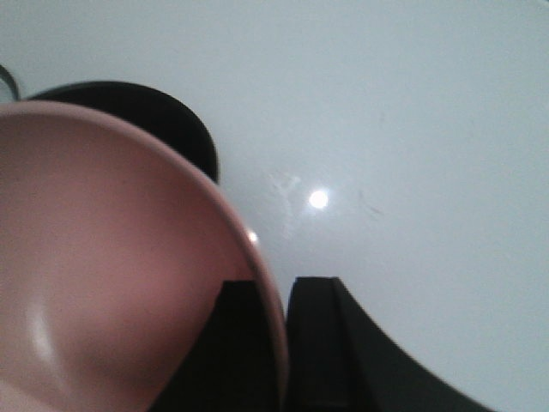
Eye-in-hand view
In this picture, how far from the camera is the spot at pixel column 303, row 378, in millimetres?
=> The spot at pixel column 303, row 378 appears at a camera distance of 82 mm.
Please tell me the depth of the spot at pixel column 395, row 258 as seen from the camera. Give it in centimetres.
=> From the viewpoint of this photo, the spot at pixel column 395, row 258 is 33.9 cm away.
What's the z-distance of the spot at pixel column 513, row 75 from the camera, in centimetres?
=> The estimated depth of the spot at pixel column 513, row 75 from the camera is 44.2 cm.
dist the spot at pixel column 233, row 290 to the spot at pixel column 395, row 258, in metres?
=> Taking depth into account, the spot at pixel column 233, row 290 and the spot at pixel column 395, row 258 are 0.250 m apart.
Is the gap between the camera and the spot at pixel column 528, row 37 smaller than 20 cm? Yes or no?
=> no
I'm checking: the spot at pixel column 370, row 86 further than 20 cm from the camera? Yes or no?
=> yes
